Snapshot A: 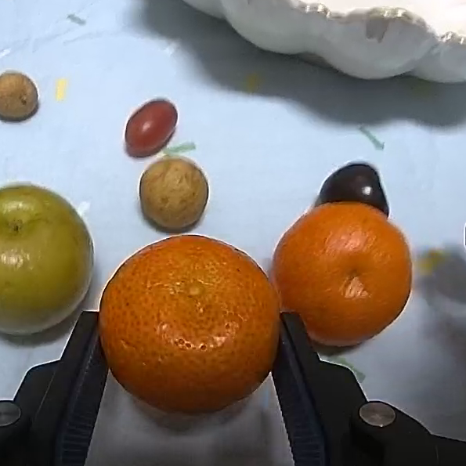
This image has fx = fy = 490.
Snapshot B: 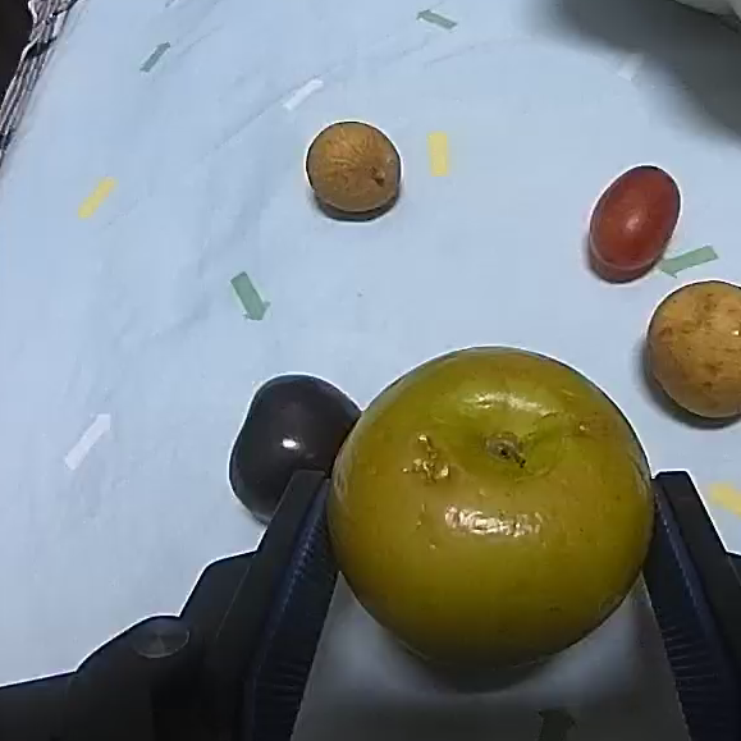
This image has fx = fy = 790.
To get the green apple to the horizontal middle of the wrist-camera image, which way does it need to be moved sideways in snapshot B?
Left
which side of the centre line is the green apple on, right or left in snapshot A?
Left
